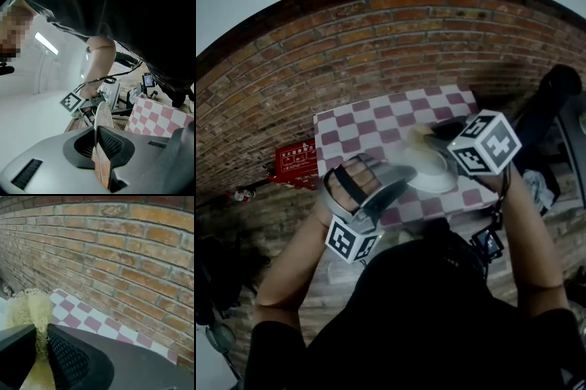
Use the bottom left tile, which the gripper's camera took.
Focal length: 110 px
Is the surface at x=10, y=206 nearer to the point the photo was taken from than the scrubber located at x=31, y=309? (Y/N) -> N
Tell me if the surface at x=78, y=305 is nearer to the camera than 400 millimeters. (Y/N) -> N
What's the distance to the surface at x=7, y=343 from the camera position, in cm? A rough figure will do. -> 6 centimeters
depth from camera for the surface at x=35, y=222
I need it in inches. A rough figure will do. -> 23 inches
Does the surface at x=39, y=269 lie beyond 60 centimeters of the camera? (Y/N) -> Y
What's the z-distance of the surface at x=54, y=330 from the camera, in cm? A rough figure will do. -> 9 centimeters
